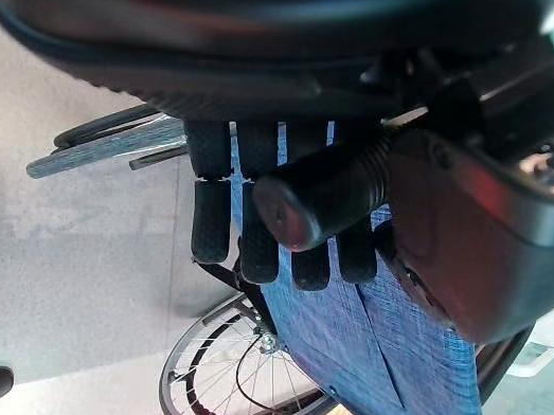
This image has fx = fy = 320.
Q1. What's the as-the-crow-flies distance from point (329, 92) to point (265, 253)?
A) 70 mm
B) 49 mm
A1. A)

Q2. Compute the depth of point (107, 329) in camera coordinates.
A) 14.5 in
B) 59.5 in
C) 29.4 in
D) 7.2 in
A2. C)

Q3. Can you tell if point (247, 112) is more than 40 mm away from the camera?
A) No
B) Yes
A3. B)

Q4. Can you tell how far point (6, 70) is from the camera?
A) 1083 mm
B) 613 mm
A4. B)

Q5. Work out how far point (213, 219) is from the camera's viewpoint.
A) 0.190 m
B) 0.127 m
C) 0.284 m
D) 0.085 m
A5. B)

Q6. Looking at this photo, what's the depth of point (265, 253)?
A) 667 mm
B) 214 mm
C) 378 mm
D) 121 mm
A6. D)

